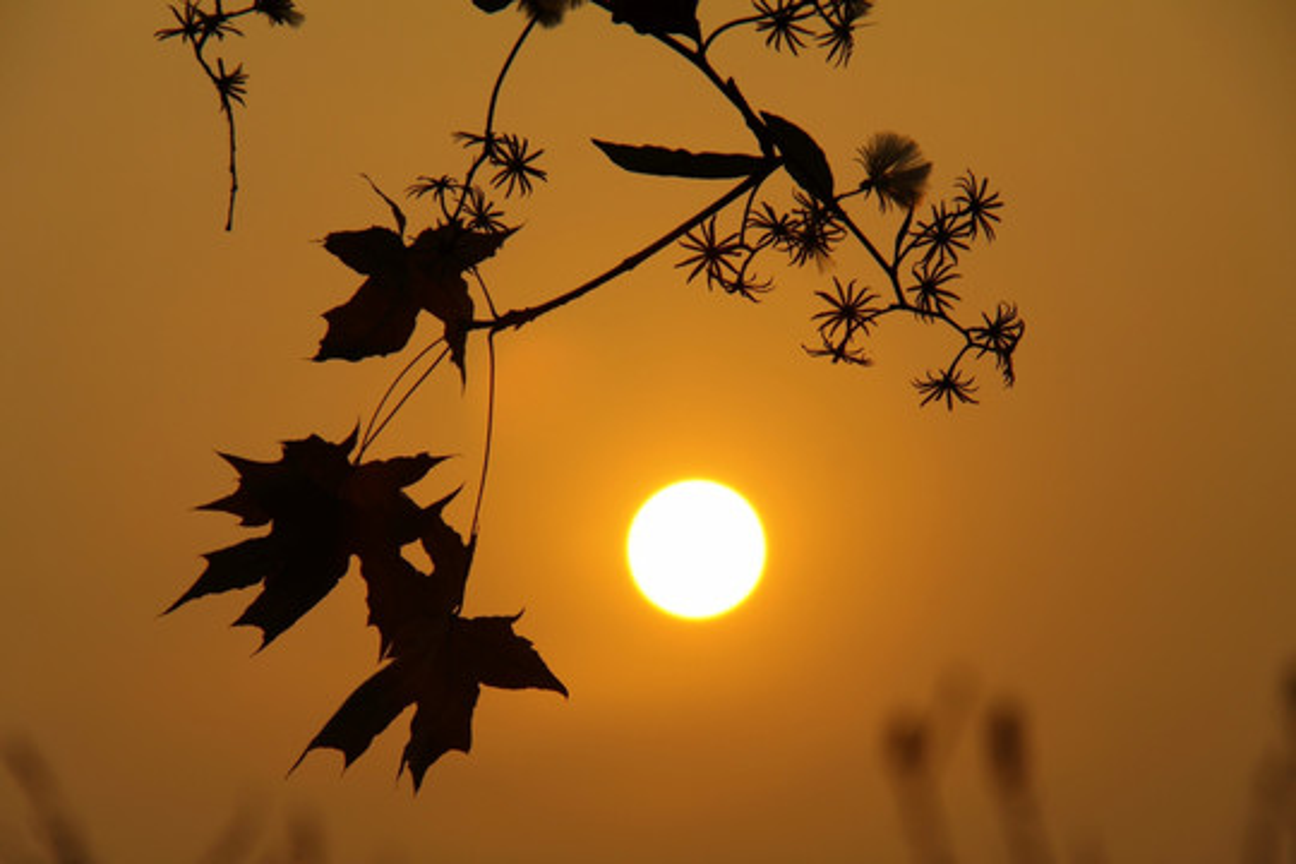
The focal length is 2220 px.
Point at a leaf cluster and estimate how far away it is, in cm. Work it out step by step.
Position in the image: (399, 596)
Opposite edges: (236, 457), (471, 740)
Size in the image = sqrt((471 - 236)^2 + (740 - 457)^2) = 368 px
Real size ≈ 11.9 cm
Depth = focal length * real size / size in the image = 2220 * 11.9 / 368 = 71.8 cm
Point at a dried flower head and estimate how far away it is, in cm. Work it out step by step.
Position in the image: (894, 169)
Opposite edges: (877, 135), (913, 207)
Size in the image = sqrt((913 - 877)^2 + (207 - 135)^2) = 80 px
Real size ≈ 2.4 cm
Depth = focal length * real size / size in the image = 2220 * 2.4 / 80 = 66.6 cm
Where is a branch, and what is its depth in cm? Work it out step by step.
Position in the image: (627, 262)
Opposite edges: (469, 330), (778, 166)
Size in the image = sqrt((778 - 469)^2 + (330 - 166)^2) = 350 px
Real size ≈ 10.2 cm
Depth = focal length * real size / size in the image = 2220 * 10.2 / 350 = 64.7 cm
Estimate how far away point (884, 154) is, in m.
0.667
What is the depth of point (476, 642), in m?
0.722
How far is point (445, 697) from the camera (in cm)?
70.9
